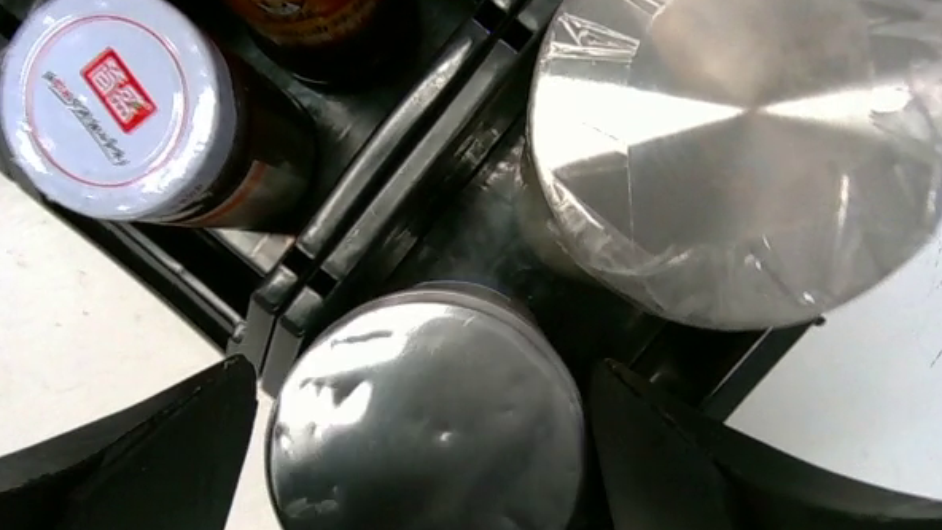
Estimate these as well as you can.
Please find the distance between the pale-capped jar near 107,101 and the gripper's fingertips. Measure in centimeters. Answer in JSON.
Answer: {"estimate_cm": 10.8}
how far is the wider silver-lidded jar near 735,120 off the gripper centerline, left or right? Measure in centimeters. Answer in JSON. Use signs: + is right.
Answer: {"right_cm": 4.8}
